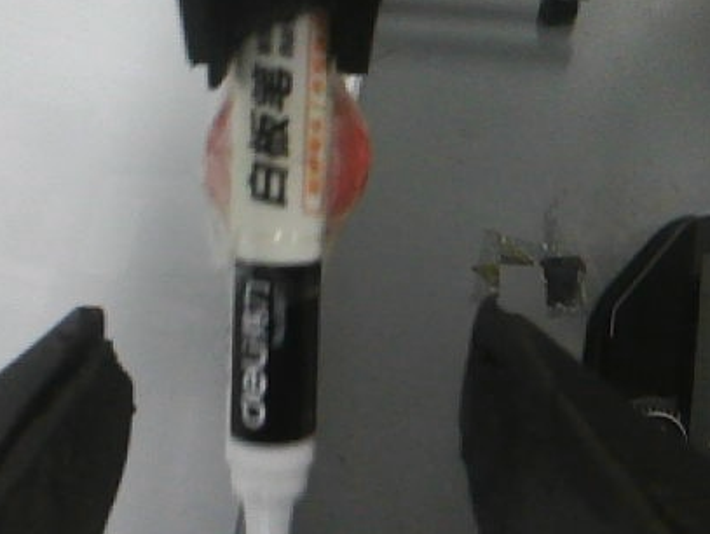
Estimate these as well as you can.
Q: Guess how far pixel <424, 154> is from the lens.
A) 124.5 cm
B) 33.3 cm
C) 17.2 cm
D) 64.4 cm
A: A
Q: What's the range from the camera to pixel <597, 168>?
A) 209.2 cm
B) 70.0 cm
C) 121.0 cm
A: C
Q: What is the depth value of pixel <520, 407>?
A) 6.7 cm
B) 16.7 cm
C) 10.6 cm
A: C
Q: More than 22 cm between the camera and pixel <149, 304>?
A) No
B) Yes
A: B
